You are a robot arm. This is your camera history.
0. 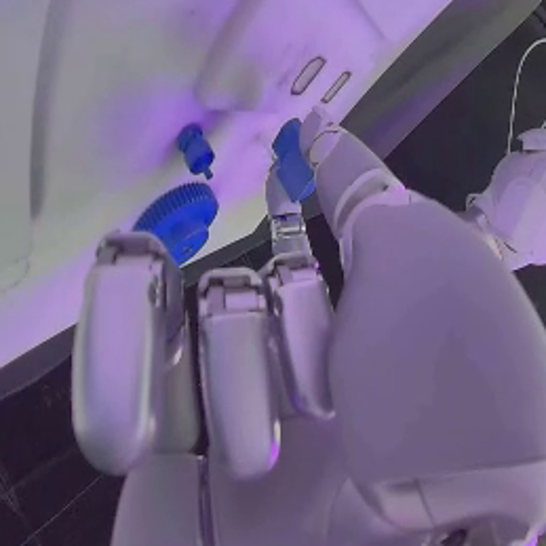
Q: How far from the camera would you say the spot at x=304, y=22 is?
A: It's roughly 4.2 inches from the lens.
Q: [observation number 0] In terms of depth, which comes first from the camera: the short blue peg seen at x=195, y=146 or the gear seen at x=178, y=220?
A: The short blue peg is the nearer one.
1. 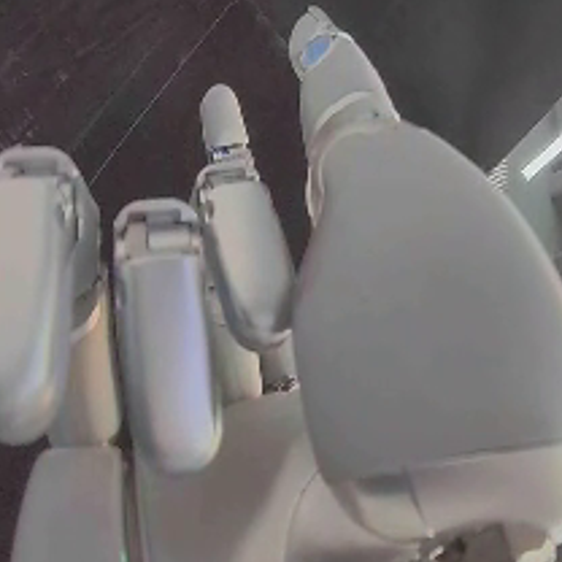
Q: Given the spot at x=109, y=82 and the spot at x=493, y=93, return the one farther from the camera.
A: My answer is the spot at x=493, y=93.
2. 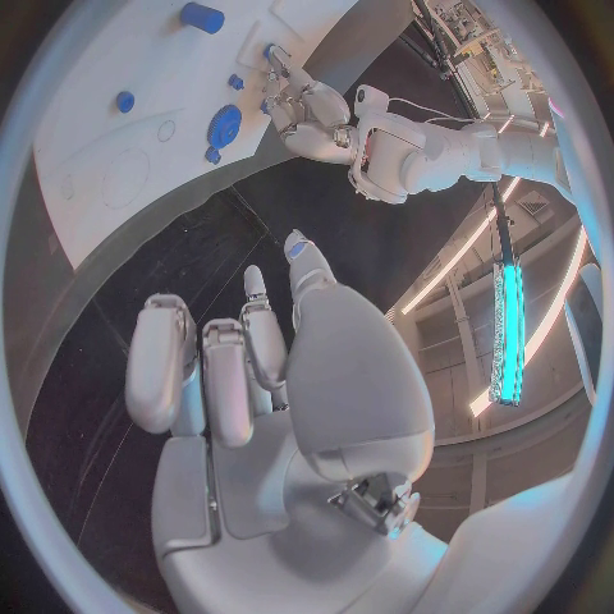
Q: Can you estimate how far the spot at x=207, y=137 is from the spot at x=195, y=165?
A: They're about 1.8 inches apart.
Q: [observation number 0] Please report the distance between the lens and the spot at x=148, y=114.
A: Maybe 4.2 inches.
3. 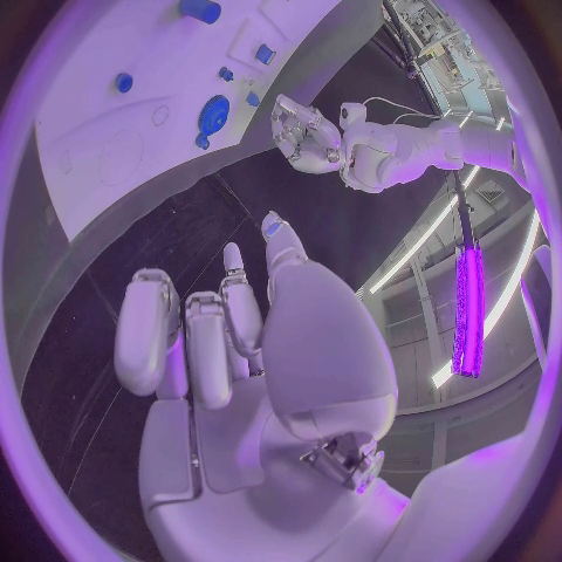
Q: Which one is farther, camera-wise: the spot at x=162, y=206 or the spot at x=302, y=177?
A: That would be the spot at x=302, y=177.
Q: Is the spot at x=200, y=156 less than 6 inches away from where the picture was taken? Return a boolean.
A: false
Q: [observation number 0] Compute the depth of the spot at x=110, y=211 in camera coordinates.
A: The camera is 5.4 inches from the spot at x=110, y=211.
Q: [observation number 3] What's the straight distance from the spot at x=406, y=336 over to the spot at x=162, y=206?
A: They're about 134.9 inches apart.
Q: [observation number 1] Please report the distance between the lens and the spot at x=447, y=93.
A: Close to 41.3 inches.
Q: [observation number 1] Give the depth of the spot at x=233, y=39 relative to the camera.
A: I'd estimate 36.6 inches.
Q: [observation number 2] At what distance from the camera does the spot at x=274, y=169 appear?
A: Depth: 34.5 inches.
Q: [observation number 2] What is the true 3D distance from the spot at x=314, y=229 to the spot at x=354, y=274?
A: It comes to 15.1 inches.
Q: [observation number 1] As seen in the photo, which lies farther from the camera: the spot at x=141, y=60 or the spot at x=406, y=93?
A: The spot at x=406, y=93 is further away.
